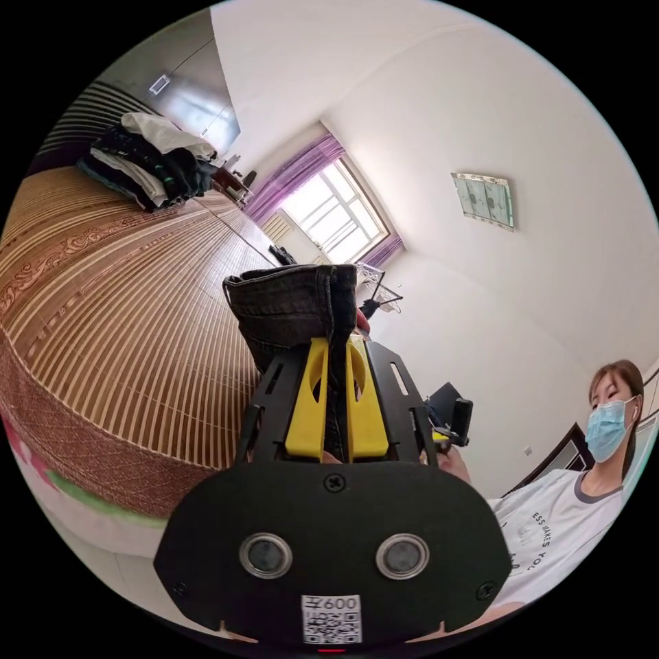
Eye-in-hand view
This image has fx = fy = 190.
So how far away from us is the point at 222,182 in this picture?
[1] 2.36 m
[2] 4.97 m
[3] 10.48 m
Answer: 1
